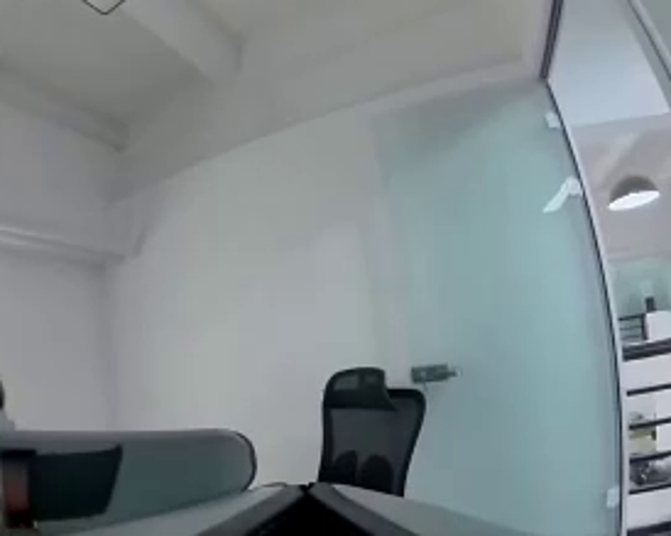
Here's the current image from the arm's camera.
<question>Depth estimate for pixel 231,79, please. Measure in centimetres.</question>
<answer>It's 247.7cm away.</answer>
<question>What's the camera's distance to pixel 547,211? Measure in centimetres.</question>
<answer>Pixel 547,211 sits about 156.3cm away.</answer>
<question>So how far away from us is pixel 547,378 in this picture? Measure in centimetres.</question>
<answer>Looks like 144.3cm.</answer>
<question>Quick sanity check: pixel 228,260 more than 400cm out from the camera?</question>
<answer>nope</answer>
